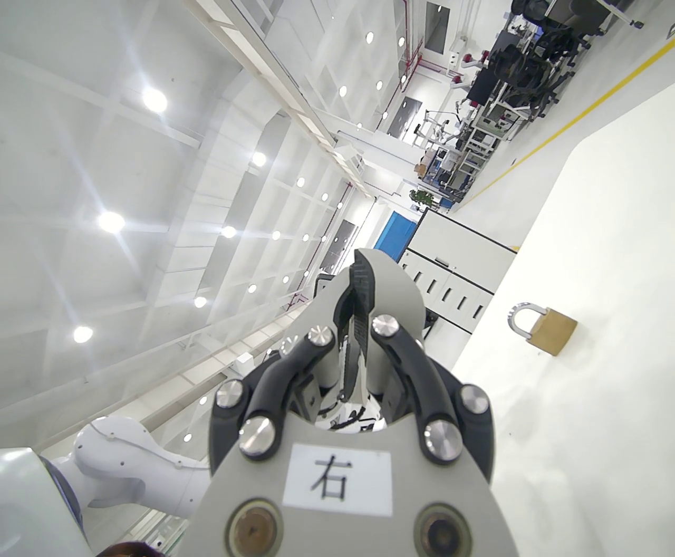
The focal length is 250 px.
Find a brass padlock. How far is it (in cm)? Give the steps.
Position in the image: (551, 331)
Edge pixels: (530, 343), (548, 308)
Size in pixels = √((548 − 530)² + (343 − 308)²) = 39 px
Real size ≈ 4.2 cm
Distance from the camera = focal length × real size / size in pixels = 250 × 4.2 / 39 = 26.9 cm
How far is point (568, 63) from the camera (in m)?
3.14
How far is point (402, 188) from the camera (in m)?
6.55
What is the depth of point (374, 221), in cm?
675.8
